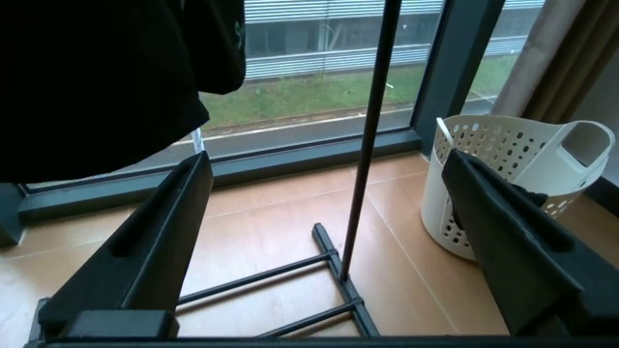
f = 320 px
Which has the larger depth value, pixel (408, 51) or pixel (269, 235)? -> Pixel (408, 51).
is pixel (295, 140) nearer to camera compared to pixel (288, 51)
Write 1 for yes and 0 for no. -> 0
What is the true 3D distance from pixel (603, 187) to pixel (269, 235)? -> About 119.2 cm.
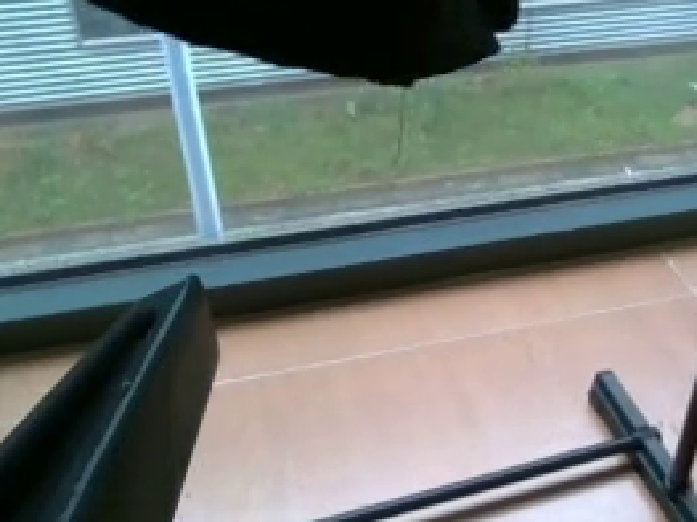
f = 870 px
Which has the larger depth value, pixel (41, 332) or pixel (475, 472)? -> Pixel (41, 332).
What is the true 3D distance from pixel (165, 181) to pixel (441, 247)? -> About 38.3 cm.
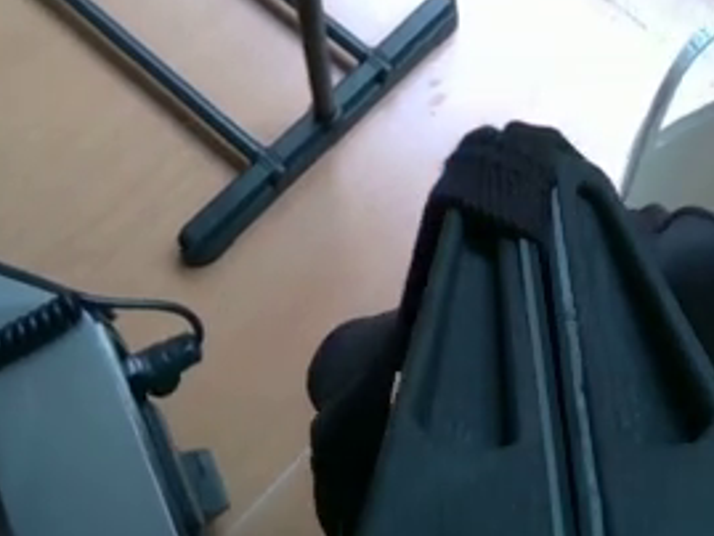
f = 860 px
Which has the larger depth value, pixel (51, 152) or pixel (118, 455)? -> Pixel (51, 152).
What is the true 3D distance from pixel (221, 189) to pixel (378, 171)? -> About 16.1 cm.
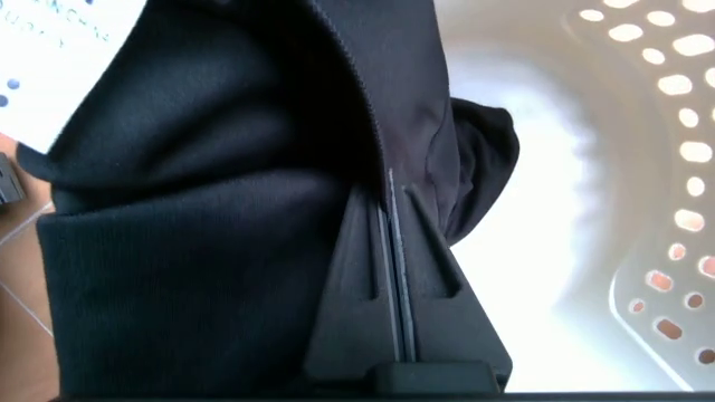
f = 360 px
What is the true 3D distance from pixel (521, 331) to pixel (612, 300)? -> About 9.1 cm.
